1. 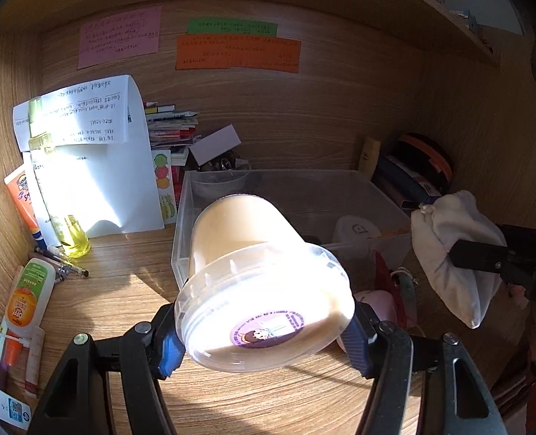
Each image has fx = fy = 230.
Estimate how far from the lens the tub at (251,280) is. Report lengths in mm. 60 millimetres.
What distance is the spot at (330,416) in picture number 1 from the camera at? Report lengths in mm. 129 millimetres.
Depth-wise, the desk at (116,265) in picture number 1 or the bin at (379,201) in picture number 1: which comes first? The desk.
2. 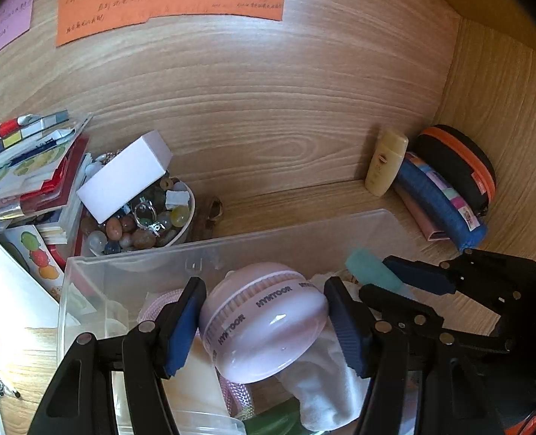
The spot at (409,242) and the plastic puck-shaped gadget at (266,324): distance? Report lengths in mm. 144 millimetres.
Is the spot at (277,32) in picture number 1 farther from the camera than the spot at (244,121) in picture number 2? Yes.
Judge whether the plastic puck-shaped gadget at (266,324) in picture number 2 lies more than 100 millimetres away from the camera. No.
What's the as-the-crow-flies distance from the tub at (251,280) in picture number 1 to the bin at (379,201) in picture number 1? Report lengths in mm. 287 millimetres.
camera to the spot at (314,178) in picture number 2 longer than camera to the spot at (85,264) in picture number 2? Yes.
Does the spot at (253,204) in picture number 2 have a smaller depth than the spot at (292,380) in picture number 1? No.
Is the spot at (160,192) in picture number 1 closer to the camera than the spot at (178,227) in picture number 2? No.
